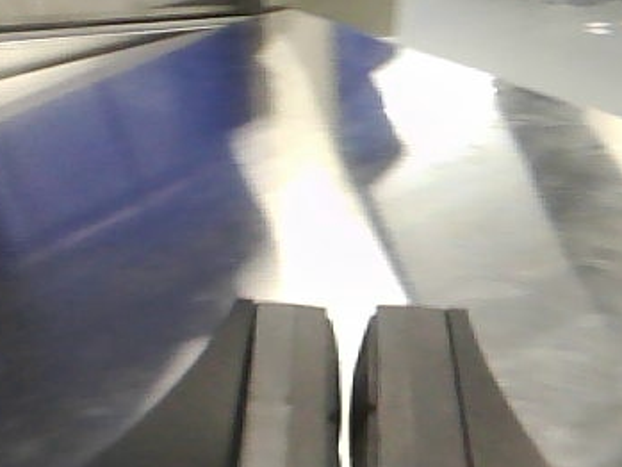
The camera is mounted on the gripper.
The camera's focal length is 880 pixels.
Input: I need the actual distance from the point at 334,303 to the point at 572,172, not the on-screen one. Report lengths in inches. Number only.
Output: 7.4
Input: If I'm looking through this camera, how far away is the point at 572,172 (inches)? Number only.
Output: 19.5
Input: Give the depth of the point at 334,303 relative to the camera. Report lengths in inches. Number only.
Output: 15.1
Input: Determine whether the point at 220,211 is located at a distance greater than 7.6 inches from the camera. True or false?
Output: True
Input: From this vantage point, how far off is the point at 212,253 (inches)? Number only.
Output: 16.2
